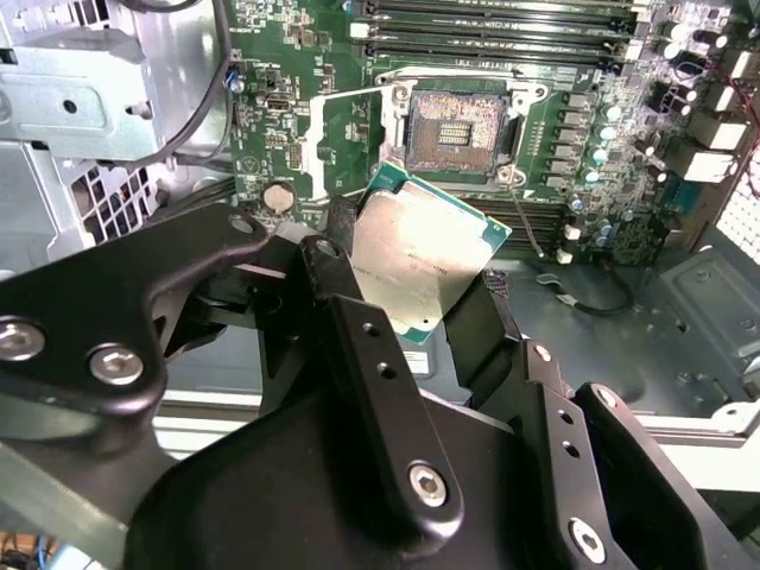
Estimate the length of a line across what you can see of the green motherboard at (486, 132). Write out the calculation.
Real span ≈ 30.3 cm
Edge pixels: (233, 132), (747, 132)
Span in pixels = 747 - 233 = 514 px
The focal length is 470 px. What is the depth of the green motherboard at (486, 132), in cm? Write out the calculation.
Depth = focal length × real span / span in pixels = 470 × 30.3 / 514 = 27.7 cm
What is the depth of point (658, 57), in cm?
26.7
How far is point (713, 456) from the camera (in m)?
0.237
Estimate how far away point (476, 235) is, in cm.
14.2
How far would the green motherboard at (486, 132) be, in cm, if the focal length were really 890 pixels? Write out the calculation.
Depth = focal length × real span / span in pixels = 890 × 30.3 / 514 = 52.5 cm
